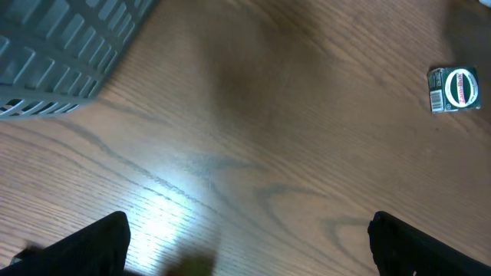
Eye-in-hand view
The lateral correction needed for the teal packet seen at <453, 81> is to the right.
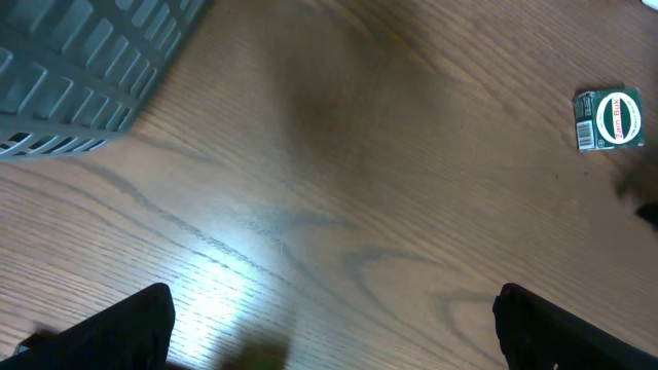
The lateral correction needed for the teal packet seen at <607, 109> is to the right.
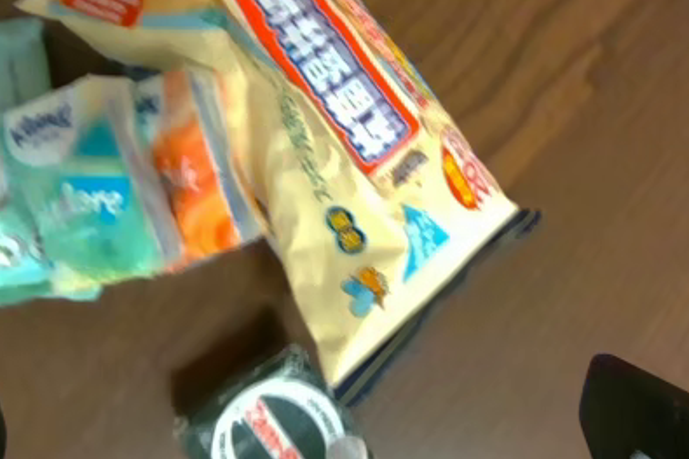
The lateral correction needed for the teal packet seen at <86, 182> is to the left.
